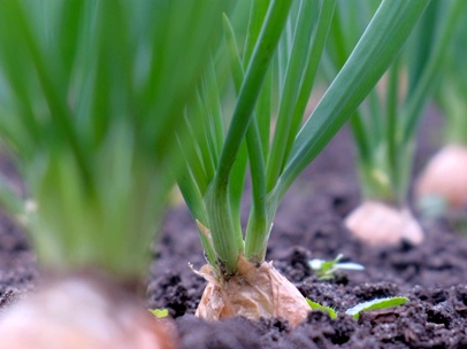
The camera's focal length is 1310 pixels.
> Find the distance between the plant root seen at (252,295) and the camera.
16.7 inches
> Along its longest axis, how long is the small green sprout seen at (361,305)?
1.2 inches
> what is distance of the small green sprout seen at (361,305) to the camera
17.0 inches
